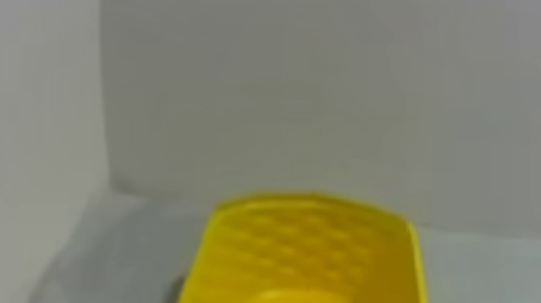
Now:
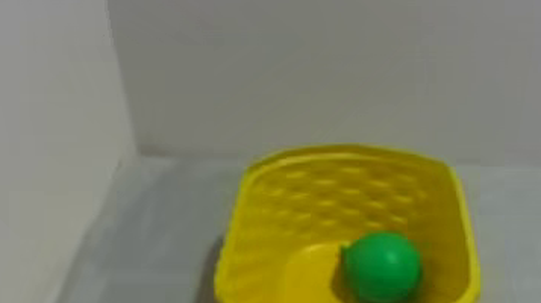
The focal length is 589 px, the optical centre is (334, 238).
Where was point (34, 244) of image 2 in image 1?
[4, 260]
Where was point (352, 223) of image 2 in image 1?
[310, 272]
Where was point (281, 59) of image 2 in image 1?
[257, 111]
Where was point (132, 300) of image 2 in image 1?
out of view
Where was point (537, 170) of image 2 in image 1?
[493, 237]
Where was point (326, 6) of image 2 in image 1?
[305, 64]
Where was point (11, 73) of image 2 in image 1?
[3, 89]
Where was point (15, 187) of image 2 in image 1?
out of view
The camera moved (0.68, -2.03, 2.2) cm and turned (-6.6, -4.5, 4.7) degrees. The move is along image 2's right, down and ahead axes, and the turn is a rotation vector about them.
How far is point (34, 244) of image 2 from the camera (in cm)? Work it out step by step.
In image 1: (4, 260)
Lens distortion: too large to triangulate
Depth by eye ≈ 52.3 cm
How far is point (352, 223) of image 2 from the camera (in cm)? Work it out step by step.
In image 1: (310, 272)
Lens distortion: small
Corrected for the turn = (310, 272) rotated by (6.6, 4.5, -4.7) degrees = (356, 204)
Disparity in y = 204 - 223 = -19 px
Pixels from centre = 204 - 238 = -34 px
Depth = (focal length · move down - pixels from centre · move ahead) / disparity = (589 · (-2.03) - (-34) · 2.2) / (-19) = (-1195.67 - (-74.8)) / (-19) = -1120.87 / (-19) = 59.0 cm
